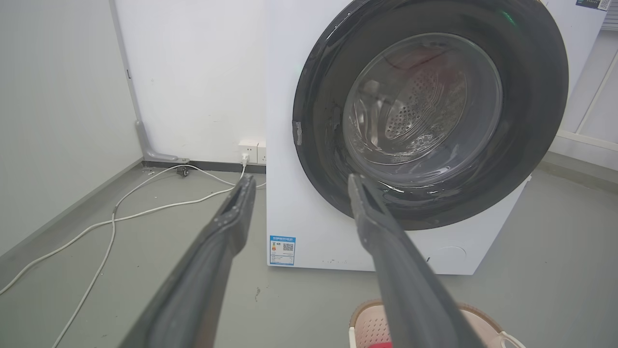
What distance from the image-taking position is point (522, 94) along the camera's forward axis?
412 millimetres

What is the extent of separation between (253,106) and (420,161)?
796 mm

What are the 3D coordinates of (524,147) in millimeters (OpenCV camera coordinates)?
(421, -37, 448)

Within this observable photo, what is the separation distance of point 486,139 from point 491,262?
0.551 metres

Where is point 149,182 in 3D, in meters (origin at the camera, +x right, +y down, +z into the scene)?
(-0.760, 0.079, 1.122)

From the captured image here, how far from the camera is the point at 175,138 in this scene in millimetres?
1174

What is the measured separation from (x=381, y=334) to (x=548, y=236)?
0.899m

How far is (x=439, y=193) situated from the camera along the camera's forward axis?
0.525 m

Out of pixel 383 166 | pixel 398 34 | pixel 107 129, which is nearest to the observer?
pixel 398 34

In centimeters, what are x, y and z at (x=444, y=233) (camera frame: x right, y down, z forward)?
(35.7, 17.6, 61.5)

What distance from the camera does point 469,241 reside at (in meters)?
0.630

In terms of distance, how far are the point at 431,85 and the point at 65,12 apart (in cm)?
112.8

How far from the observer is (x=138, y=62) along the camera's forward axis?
39.99 inches

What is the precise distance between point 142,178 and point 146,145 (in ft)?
0.545

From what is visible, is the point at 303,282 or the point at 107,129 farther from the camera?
the point at 107,129

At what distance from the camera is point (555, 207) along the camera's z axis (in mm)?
1076

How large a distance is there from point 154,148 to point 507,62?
1.390 metres

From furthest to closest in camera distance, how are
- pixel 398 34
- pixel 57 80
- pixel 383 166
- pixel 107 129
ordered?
pixel 107 129 → pixel 57 80 → pixel 383 166 → pixel 398 34

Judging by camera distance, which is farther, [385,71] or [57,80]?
[57,80]

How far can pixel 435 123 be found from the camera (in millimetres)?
503

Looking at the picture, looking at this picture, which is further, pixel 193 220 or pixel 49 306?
pixel 193 220

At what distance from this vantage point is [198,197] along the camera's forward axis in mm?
1037

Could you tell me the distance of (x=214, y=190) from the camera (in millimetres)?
1101
